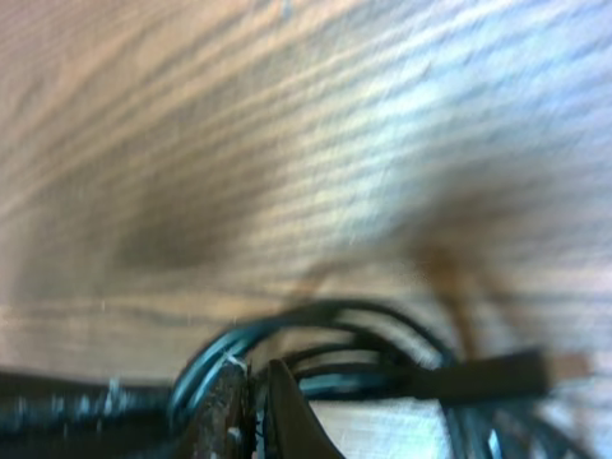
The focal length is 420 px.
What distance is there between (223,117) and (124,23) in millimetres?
69

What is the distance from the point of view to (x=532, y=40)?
126 millimetres

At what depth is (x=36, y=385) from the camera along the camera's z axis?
0.302ft

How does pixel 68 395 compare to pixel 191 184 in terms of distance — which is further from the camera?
pixel 191 184

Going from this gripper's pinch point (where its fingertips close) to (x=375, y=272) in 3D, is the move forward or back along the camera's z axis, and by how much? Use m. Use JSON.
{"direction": "forward", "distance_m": 0.056}

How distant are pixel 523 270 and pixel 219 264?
0.363 ft

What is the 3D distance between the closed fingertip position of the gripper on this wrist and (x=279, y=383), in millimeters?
18

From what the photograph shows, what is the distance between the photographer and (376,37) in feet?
0.46

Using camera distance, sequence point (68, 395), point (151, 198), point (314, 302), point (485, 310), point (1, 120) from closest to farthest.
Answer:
1. point (68, 395)
2. point (485, 310)
3. point (314, 302)
4. point (151, 198)
5. point (1, 120)

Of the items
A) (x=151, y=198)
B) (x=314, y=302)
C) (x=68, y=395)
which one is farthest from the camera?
(x=151, y=198)

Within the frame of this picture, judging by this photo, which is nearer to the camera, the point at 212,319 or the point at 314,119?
the point at 314,119

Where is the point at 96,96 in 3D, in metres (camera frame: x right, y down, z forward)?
(-0.101, -0.064, 0.189)

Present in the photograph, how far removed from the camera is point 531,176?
5.11 inches

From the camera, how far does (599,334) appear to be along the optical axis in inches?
5.07

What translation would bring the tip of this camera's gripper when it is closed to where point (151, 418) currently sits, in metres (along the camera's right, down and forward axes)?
(-0.028, 0.012, 0.003)

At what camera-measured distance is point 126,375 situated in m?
0.20

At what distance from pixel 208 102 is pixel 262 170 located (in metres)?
0.04

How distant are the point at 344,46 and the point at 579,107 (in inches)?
2.87

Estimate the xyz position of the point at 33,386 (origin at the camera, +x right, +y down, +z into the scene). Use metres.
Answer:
(-0.064, 0.037, 0.091)

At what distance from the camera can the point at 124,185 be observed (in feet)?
0.62

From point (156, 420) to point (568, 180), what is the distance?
0.13 meters

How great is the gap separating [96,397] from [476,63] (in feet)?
0.47

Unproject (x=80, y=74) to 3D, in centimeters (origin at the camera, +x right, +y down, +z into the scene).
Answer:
(-11.0, -7.6, 19.1)

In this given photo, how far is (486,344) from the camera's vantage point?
5.52 inches

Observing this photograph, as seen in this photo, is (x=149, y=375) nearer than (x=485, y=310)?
No

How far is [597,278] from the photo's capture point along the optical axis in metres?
0.13

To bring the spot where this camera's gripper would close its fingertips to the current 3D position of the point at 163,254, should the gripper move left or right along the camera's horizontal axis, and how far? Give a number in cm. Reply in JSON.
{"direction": "left", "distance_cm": 5.6}
